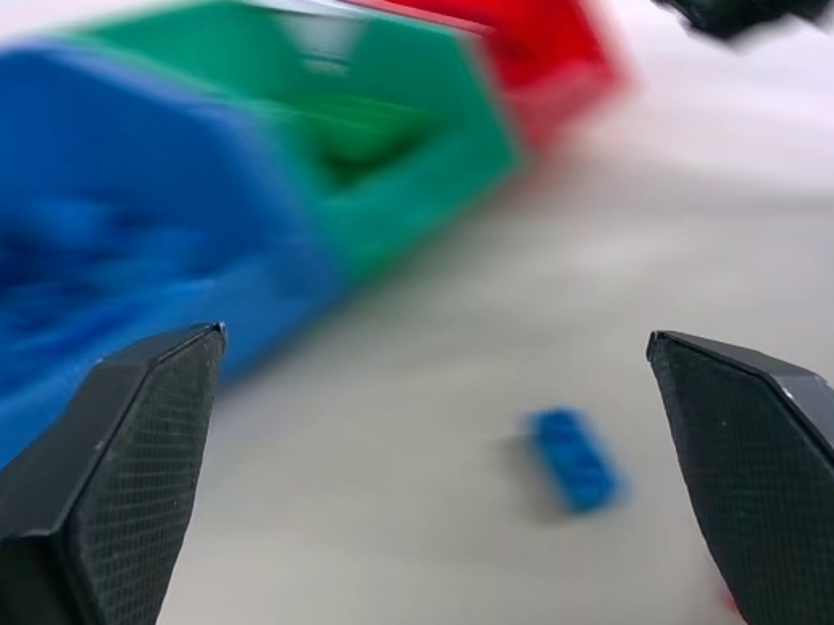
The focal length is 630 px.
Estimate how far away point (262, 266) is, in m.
0.20
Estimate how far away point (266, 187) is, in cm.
20.2
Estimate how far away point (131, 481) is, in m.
0.07
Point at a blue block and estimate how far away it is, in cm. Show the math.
Pixel: (575, 457)
Edge pixels: (541, 411), (601, 507)
Apparent span = √((601 - 541)² + (507 - 411)²) = 113 px
Physical span ≈ 3.5 cm
Distance from the camera = focal length × physical span / apparent span = 630 × 3.5 / 113 = 19.5 cm
